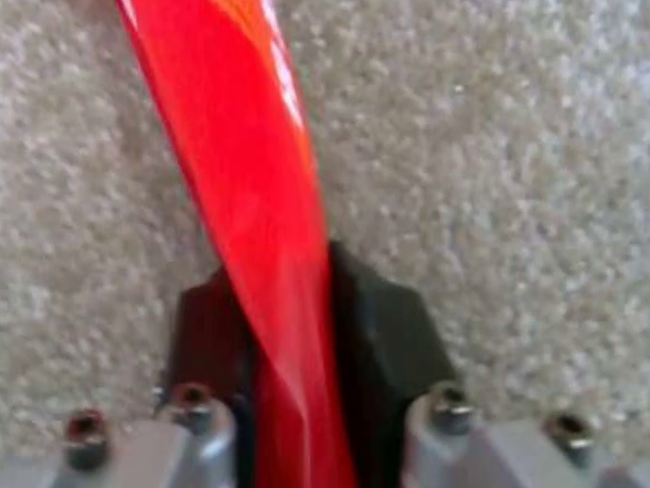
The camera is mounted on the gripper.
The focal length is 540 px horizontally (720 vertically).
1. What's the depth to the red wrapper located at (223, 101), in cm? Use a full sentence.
Looking through the camera, the red wrapper located at (223, 101) is about 10.3 centimeters away.
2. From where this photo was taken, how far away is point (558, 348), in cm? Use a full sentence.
The distance between the lens and point (558, 348) is 14.5 centimeters.
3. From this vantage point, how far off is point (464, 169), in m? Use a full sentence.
The distance between the lens and point (464, 169) is 0.157 meters.
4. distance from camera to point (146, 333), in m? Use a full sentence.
The z-distance from the camera to point (146, 333) is 0.136 meters.
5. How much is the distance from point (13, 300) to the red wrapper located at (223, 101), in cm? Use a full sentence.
The estimated distance from the red wrapper located at (223, 101) to point (13, 300) is 8.0 centimeters.
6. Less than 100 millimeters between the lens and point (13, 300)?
No
